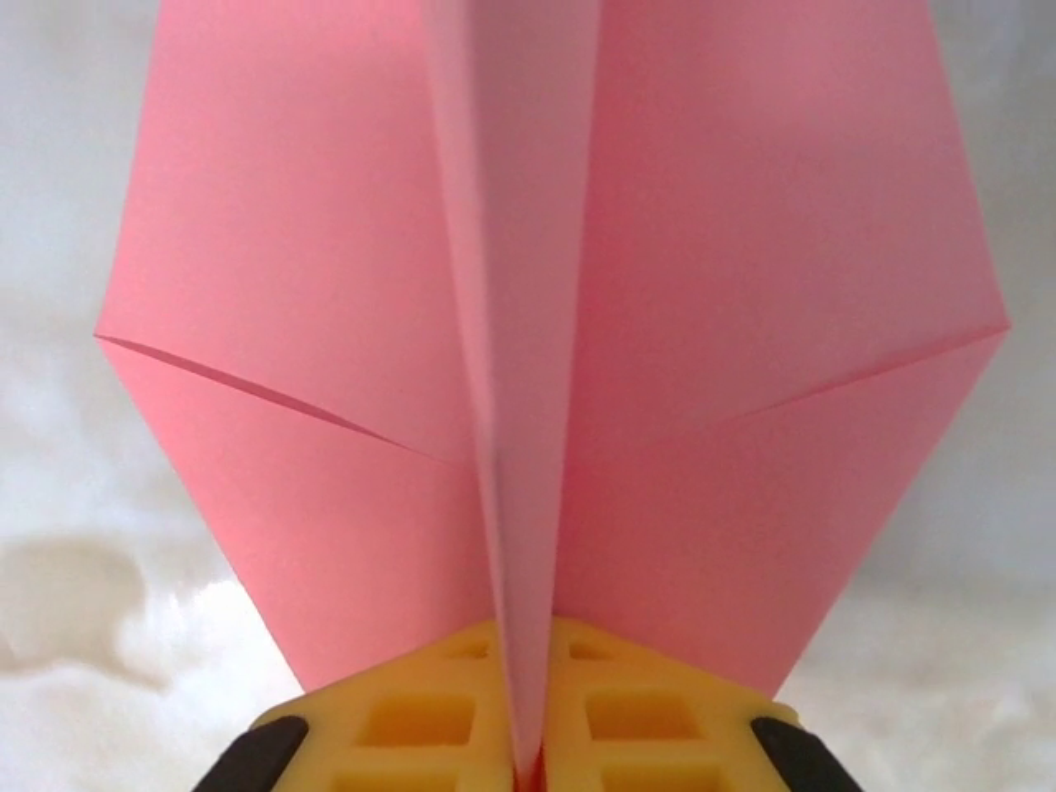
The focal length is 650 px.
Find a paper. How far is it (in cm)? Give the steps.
Location: (522, 312)
Edge pixels: (127, 386), (971, 386)
Apparent size = 971 − 127 = 844 px
Physical size ≈ 12.2 cm
Depth = focal length × physical size ÷ apparent size = 650 × 12.2 ÷ 844 = 9.4 cm
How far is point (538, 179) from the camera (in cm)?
8.9
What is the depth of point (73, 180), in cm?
9.4
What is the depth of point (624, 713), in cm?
7.1
